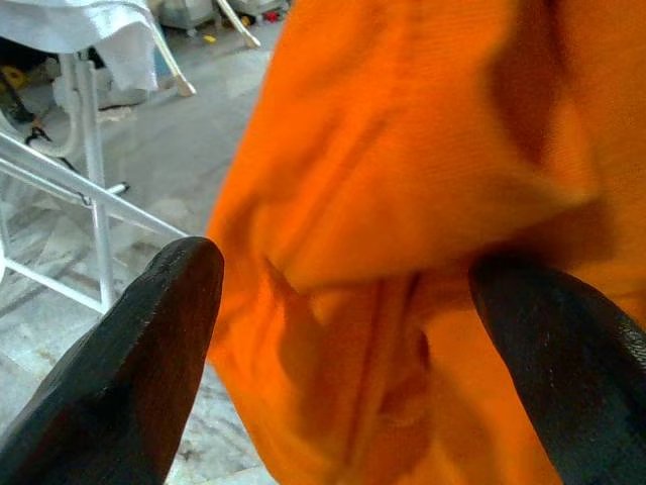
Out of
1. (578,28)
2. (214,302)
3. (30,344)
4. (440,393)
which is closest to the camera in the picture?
(578,28)

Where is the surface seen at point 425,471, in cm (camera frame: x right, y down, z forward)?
(3.2, 7.5, 13.4)

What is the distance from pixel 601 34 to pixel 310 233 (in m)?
0.06

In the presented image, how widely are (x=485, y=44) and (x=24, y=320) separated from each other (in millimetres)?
1135

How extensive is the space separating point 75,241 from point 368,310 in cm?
114.9

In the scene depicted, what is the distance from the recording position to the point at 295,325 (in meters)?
0.12

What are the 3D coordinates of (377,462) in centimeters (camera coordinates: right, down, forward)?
(1.7, 7.4, 13.7)

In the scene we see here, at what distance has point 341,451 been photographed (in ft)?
0.43

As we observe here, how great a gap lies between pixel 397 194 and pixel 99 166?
74.7 centimetres

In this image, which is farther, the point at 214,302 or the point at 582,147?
the point at 214,302

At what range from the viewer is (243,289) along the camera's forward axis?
128 millimetres

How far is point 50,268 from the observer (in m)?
1.01

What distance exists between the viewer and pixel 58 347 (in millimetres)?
887

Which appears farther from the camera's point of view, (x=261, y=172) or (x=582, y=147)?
(x=261, y=172)

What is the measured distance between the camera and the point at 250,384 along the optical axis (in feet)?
0.46

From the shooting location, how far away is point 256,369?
13.4cm

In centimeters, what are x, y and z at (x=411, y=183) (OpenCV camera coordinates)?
(1.6, -1.1, 7.6)

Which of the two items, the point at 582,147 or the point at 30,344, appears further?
the point at 30,344

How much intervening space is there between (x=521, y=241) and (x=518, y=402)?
4.2 centimetres

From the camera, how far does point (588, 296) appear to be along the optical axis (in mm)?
72

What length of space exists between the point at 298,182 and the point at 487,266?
47 millimetres

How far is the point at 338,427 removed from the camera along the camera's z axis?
0.418 feet

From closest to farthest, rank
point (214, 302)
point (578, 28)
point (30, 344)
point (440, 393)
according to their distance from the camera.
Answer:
point (578, 28)
point (214, 302)
point (440, 393)
point (30, 344)
